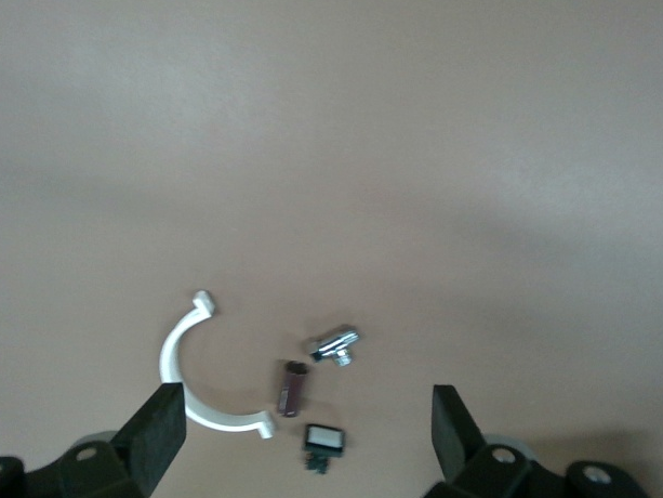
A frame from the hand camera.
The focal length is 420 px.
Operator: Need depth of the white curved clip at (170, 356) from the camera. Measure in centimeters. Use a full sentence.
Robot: Relative to the camera, the white curved clip at (170, 356) sits at a depth of 50.4 centimeters.
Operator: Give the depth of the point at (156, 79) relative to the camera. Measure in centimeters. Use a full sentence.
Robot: The point at (156, 79) has a depth from the camera of 44.4 centimeters.
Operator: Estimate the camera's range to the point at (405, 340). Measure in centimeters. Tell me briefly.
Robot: The point at (405, 340) is at a depth of 51.0 centimeters.
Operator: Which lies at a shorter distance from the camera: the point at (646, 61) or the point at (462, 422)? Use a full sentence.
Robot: From the camera's viewpoint, the closer of the point at (646, 61) and the point at (462, 422) is the point at (462, 422).
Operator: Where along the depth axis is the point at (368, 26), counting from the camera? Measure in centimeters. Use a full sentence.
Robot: The distance between the lens and the point at (368, 26) is 42.8 centimeters.
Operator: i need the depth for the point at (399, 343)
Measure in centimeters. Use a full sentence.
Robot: Along the camera's viewing axis, the point at (399, 343) is 51.1 centimeters out.
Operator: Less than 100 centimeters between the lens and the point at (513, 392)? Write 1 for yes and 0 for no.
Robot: 1
